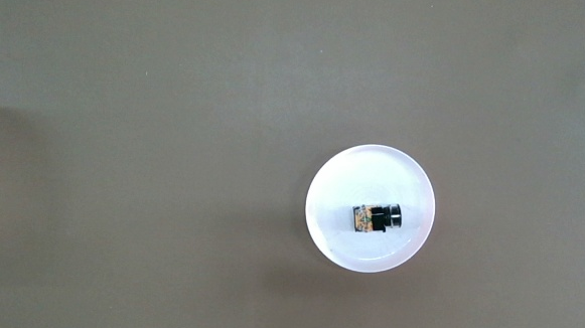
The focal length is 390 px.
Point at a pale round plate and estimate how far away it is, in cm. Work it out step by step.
Position in the image: (368, 173)
Opposite edges: (305, 208), (434, 208)
Apparent size = 434 - 305 = 129 px
Actual size ≈ 18.5 cm
Depth = focal length × actual size / apparent size = 390 × 18.5 / 129 = 55.9 cm
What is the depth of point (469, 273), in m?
0.597
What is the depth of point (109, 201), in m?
0.565
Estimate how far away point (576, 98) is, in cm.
55.2
